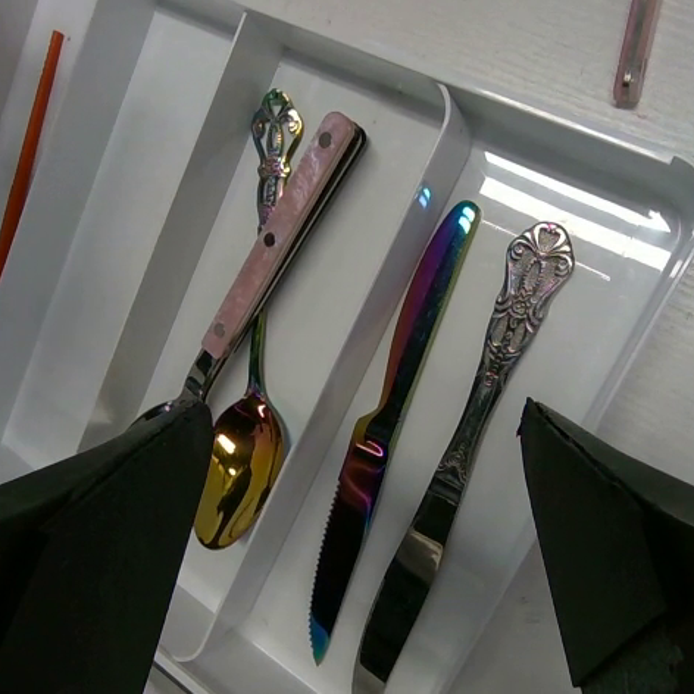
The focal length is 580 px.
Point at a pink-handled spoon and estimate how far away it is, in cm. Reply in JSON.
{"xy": [280, 230], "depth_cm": 23.6}
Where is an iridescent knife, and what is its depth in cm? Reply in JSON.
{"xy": [390, 431], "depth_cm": 24.9}
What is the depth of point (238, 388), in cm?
27.1
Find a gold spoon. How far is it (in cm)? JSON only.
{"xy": [237, 481], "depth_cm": 24.3}
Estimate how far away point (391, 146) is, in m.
0.246
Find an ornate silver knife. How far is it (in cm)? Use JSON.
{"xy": [485, 385], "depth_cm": 23.5}
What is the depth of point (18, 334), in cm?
30.7
